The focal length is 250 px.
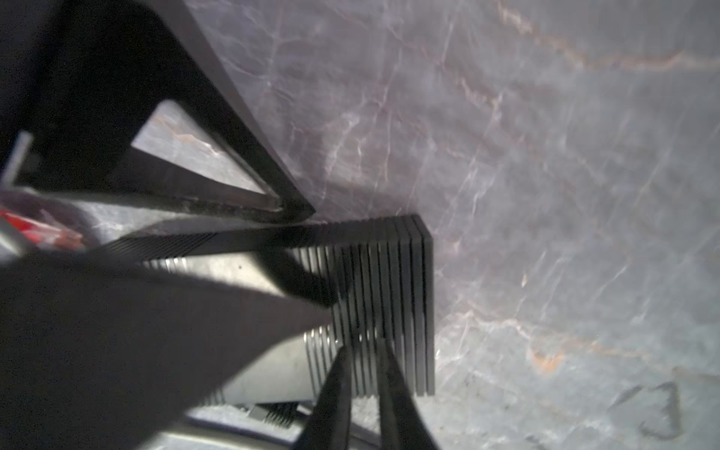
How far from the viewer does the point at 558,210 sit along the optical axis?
0.112 m

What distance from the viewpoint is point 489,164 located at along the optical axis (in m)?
0.108

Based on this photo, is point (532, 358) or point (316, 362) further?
point (532, 358)

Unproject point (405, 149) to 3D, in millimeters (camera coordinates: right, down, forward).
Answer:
(17, -26, 106)

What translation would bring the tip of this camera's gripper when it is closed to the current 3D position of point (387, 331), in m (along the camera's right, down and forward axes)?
(0.010, -0.010, 0.001)

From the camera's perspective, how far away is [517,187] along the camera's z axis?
11.0cm

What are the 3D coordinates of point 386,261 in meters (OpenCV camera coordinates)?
(0.008, 0.015, 0.089)

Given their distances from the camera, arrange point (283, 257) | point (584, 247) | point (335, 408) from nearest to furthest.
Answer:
point (335, 408) < point (283, 257) < point (584, 247)

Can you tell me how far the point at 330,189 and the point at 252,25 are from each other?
0.212 feet

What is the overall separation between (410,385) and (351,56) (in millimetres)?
124

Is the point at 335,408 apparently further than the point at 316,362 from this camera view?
No

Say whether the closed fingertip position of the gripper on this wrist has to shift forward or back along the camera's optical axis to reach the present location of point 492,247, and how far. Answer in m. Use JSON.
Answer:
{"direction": "forward", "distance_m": 0.023}

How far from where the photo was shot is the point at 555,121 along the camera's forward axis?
4.06 inches

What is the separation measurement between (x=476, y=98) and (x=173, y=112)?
123mm

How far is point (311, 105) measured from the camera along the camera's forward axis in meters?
0.102

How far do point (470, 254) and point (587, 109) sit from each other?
7.2 centimetres

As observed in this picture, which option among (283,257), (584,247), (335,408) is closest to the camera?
(335,408)

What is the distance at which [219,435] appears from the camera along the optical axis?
0.147 m

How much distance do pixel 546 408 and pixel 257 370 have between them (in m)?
0.156

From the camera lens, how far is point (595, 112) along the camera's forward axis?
10.2 centimetres

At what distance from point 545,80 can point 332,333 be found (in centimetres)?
12.4

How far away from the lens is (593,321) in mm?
127

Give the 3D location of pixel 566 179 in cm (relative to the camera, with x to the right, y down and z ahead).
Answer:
(8.7, -1.5, 10.9)

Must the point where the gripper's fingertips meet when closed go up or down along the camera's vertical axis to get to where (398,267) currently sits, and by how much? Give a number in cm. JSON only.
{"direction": "up", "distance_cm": 3.3}

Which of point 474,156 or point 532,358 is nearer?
point 474,156

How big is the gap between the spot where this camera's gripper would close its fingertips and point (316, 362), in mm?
19

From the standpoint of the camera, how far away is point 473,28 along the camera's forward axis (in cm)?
9.5
